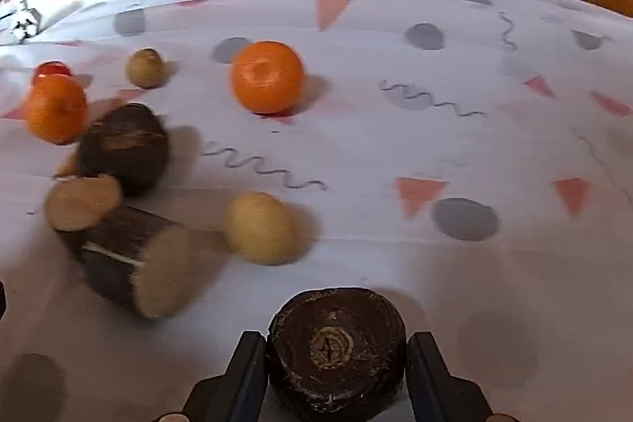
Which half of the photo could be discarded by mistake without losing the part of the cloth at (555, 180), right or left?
left
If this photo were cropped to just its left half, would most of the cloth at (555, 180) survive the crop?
no
